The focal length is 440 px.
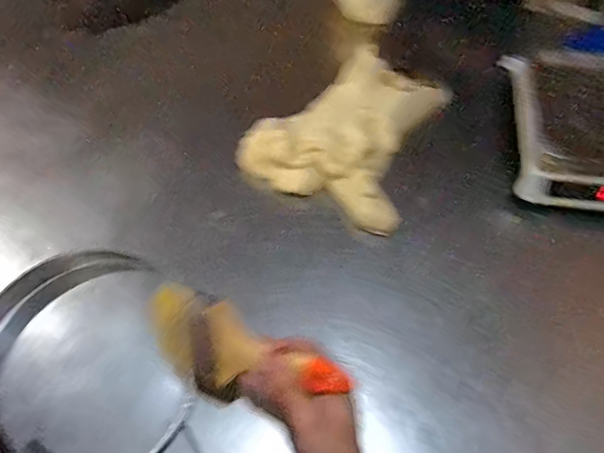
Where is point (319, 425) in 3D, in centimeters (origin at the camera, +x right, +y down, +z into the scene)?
(1.6, 18.3, 40.8)

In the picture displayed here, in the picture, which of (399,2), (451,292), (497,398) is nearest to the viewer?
(497,398)

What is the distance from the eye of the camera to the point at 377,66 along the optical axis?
0.769 metres

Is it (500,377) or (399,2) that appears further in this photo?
(399,2)

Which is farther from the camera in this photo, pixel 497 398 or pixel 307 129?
pixel 307 129

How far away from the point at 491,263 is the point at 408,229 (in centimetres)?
13.4

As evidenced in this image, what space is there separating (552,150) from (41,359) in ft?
2.684

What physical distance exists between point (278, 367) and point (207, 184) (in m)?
0.439

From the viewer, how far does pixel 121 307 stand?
2.079ft

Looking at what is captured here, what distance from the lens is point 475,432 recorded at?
22.34 inches

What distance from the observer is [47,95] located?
737mm

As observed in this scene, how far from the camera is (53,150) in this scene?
2.473 feet

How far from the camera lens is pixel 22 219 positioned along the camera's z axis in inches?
28.57

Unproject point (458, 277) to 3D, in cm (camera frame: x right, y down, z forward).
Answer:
(22.7, 7.5, 65.7)

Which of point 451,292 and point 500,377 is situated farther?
point 451,292

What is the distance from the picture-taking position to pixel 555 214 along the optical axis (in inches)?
26.01

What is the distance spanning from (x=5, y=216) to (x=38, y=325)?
0.224 metres

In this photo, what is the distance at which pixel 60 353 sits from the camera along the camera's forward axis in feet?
1.977

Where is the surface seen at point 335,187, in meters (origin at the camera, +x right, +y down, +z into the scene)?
(0.054, -0.064, 0.729)

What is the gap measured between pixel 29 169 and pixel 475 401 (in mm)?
782

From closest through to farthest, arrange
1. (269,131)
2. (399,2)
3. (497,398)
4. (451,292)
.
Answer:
(497,398) → (451,292) → (269,131) → (399,2)

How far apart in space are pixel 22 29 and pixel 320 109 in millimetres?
486

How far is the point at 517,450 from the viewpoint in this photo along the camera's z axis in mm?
520
